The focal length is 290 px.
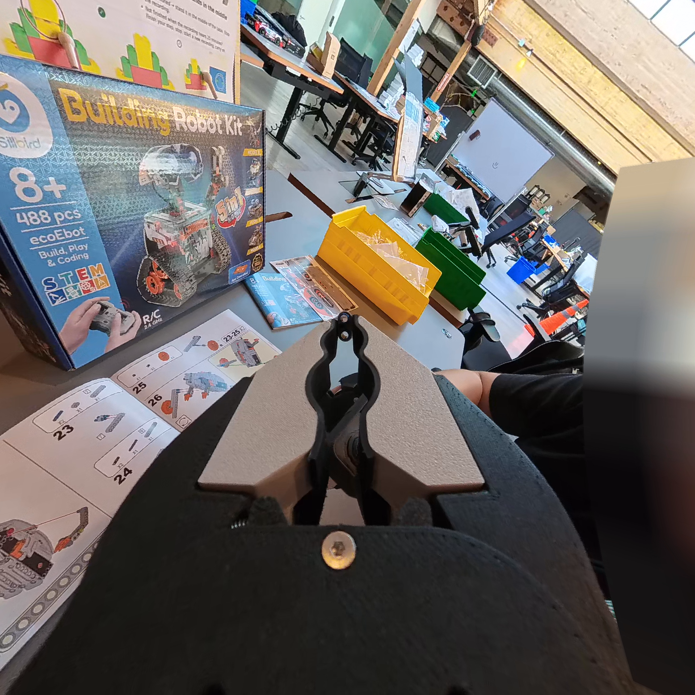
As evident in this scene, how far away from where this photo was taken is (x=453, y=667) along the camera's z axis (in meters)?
0.039

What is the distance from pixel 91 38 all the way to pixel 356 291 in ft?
1.720

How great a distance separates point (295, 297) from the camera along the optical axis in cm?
55.3

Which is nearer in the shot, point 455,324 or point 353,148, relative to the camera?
point 455,324

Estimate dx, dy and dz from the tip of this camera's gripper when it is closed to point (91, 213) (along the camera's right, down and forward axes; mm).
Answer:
(-212, -97, 89)

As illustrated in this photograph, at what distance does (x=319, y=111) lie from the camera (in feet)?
14.305

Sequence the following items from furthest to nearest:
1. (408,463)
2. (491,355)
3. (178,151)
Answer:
1. (491,355)
2. (178,151)
3. (408,463)

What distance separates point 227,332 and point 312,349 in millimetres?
352

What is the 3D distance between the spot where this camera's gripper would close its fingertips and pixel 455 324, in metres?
0.881

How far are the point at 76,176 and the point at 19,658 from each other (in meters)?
0.331

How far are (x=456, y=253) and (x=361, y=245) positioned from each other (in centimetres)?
62.8

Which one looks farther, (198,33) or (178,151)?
(198,33)

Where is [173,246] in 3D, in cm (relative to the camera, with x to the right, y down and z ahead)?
(-19.5, -11.3, 32.7)

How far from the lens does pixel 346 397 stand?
266mm

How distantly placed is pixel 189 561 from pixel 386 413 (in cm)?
5.3

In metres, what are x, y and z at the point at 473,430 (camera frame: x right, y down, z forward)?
(0.033, 0.022, 0.076)

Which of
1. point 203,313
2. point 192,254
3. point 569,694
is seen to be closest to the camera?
point 569,694

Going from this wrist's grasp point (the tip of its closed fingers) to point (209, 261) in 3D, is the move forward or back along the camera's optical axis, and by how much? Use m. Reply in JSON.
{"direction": "forward", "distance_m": 0.232}

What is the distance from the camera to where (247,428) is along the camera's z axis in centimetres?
7.8

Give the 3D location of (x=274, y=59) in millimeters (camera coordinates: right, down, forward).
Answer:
(-498, -1975, 2002)

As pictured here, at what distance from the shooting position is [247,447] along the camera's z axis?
0.073 meters

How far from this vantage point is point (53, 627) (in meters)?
0.199

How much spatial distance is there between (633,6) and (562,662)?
23.434 ft

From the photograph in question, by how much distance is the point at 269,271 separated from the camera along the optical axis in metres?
0.563

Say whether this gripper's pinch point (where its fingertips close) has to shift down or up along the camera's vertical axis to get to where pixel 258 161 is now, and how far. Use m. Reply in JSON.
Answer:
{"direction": "up", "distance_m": 0.248}

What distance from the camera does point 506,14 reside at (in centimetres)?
498.0

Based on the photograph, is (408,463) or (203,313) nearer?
(408,463)
